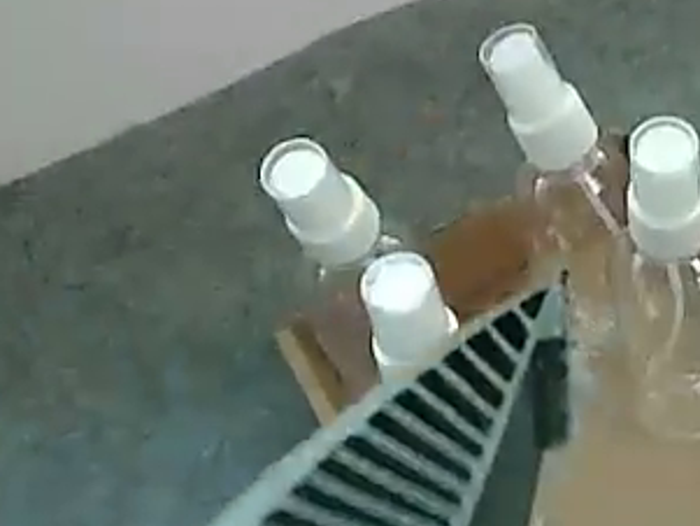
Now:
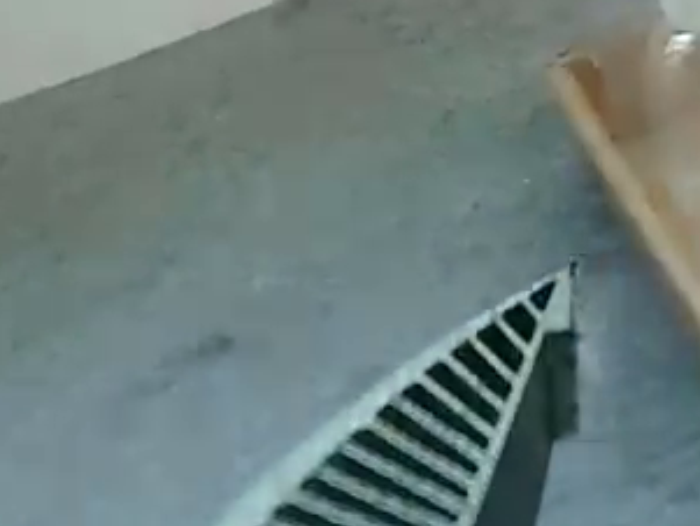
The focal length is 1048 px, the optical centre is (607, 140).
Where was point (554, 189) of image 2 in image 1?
[292, 418]
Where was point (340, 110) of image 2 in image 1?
[69, 333]
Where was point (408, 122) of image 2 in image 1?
[141, 345]
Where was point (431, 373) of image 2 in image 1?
on the gripper
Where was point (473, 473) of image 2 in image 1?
on the gripper
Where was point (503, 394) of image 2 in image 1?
on the gripper
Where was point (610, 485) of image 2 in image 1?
out of view
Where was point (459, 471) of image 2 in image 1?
on the gripper
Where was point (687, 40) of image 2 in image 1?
hidden
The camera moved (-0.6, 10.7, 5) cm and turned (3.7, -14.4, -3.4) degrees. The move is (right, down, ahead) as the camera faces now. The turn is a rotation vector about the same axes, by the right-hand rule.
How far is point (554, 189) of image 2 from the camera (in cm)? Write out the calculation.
Match in image 1: (292, 418)
Lens distortion: small
With the camera's turn undone = (292, 418) rotated by (-3.7, 14.4, 3.4) degrees = (544, 467)
Parallax in y = 467 − 189 = 278 px
Pixels from centre = 467 − 140 = 327 px
Depth = (focal length × move down − pixels from centre × move ahead) ÷ parallax = (1048 × 10.7 − 327 × 5) ÷ 278 = (11213.6 − 1635) ÷ 278 = 9578.6 ÷ 278 = 34.5 cm
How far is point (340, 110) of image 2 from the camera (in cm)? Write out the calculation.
Match in image 1: (69, 333)
Lens distortion: small
With the camera's turn undone = (69, 333) rotated by (-3.7, 14.4, 3.4) degrees = (354, 361)
Parallax in y = 361 − 110 = 251 px
Pixels from centre = 361 − 140 = 221 px
Depth = (focal length × move down − pixels from centre × move ahead) ÷ parallax = (1048 × 10.7 − 221 × 5) ÷ 251 = (11213.6 − 1105) ÷ 251 = 10108.6 ÷ 251 = 40.3 cm
